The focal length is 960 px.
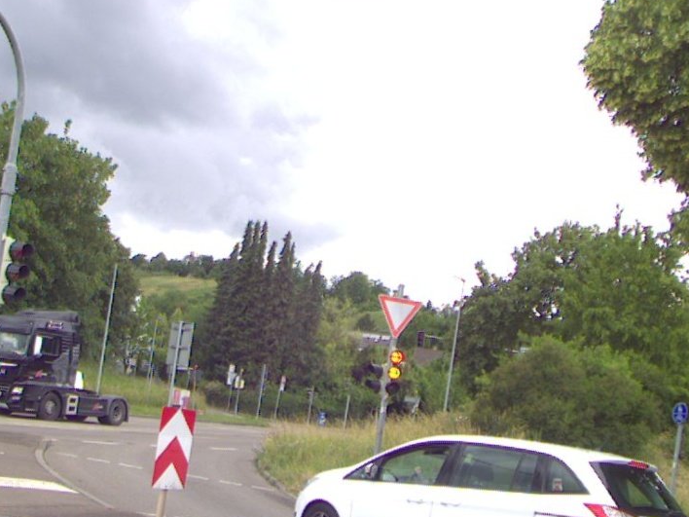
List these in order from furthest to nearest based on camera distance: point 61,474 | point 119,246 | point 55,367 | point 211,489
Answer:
1. point 119,246
2. point 55,367
3. point 211,489
4. point 61,474

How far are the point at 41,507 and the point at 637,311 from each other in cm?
2858

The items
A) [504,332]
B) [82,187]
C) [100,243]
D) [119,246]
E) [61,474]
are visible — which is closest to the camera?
[61,474]

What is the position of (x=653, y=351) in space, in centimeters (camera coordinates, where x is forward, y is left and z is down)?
(3472, -1062, 322)

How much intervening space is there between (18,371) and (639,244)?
2339 cm

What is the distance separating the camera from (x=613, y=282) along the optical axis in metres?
36.5

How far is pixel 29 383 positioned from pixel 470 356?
22.2 m

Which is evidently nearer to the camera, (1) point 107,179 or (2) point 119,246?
(1) point 107,179

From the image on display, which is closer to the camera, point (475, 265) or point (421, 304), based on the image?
point (421, 304)

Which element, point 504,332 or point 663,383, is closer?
point 663,383

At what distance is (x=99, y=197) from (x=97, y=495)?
50.8 m

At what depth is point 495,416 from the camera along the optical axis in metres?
27.0

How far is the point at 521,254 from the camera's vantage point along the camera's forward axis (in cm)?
4937

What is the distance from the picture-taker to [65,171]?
5992 cm

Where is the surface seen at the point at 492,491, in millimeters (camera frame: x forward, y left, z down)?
(9201, -1408, 2139)

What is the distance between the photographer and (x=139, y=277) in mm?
72182

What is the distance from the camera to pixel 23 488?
11.9 meters

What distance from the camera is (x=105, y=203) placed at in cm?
6471

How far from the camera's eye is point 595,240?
4547cm

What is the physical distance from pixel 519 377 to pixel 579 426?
2262 millimetres

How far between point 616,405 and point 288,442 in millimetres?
9035

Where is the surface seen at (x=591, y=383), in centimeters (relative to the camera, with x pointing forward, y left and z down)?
(2775, -686, 342)

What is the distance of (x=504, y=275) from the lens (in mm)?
46720
